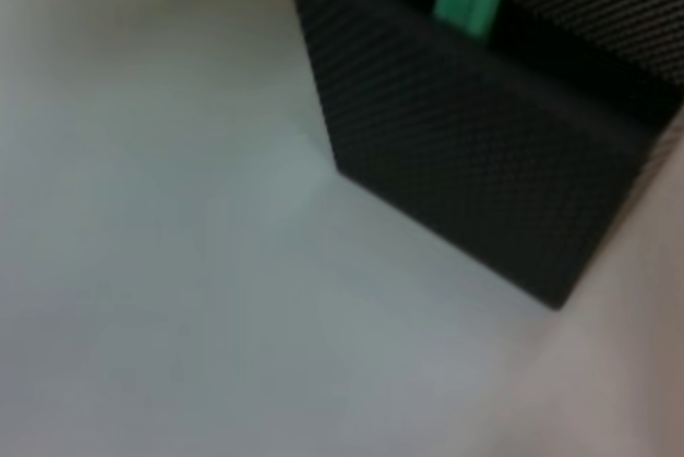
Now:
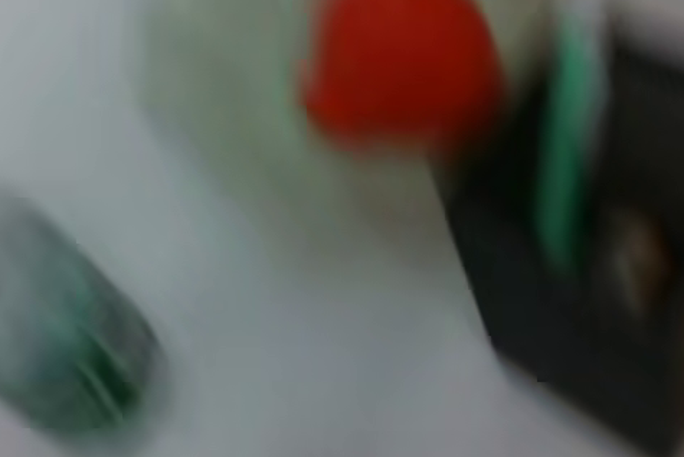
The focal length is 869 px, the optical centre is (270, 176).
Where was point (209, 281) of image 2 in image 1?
out of view
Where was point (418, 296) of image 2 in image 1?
[229, 50]
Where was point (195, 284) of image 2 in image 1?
out of view
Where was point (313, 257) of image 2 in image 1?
out of view
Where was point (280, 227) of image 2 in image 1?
out of view
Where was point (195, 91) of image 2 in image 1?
out of view
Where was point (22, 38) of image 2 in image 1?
out of view
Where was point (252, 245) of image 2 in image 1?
out of view
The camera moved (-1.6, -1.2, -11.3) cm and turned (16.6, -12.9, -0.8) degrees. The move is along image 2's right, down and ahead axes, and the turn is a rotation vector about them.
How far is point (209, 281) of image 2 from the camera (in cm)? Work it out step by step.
In image 1: out of view, so can't triangulate
Depth ≈ 43.2 cm
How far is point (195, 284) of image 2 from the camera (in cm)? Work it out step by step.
In image 1: out of view, so can't triangulate
Depth ≈ 43.4 cm
